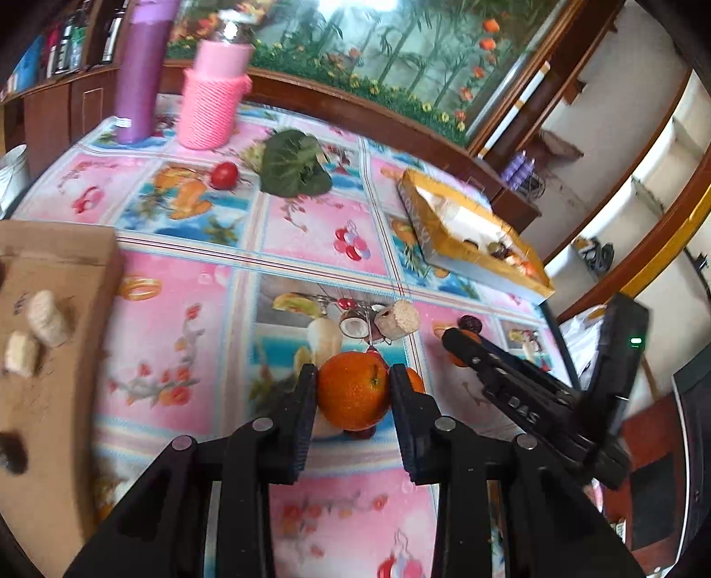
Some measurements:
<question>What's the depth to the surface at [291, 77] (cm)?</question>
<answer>85.7 cm</answer>
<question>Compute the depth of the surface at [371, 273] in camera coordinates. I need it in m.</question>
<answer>0.266 m</answer>
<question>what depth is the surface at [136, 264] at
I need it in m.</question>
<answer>0.161 m</answer>
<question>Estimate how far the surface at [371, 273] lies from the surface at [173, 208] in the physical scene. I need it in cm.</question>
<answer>20.4 cm</answer>
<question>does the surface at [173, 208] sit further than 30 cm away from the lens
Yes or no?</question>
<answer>no</answer>
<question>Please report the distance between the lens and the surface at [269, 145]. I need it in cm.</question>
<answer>25.4 cm</answer>
